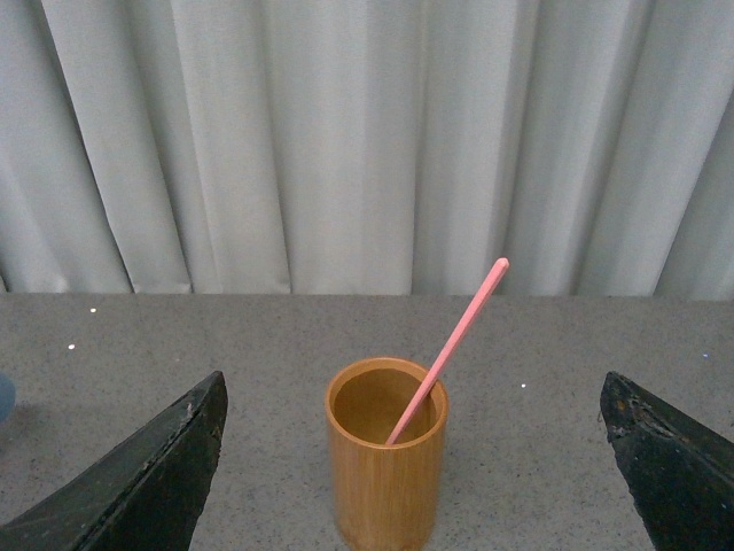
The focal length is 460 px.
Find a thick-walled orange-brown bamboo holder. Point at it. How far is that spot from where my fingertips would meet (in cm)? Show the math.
Where the fingertips would meet: at (403, 383), depth: about 10.0 cm
Thick-walled orange-brown bamboo holder: at (385, 484), depth: about 28.3 cm
Ahead = object depth - fingertip depth = 28.3 - 10.0 = 18.3 cm
Right of the fingertips: about 0.4 cm
Down from the fingertips: about 10.4 cm
Total distance = sqrt(ahead^2 + right^2 + down^2) = sqrt(18.3^2 + 0.4^2 + 10.4^2) = 21.1 cm
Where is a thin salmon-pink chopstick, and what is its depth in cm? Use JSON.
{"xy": [500, 266], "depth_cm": 28.5}
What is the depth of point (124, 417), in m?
0.45
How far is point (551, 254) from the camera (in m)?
0.63
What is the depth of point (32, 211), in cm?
57.3
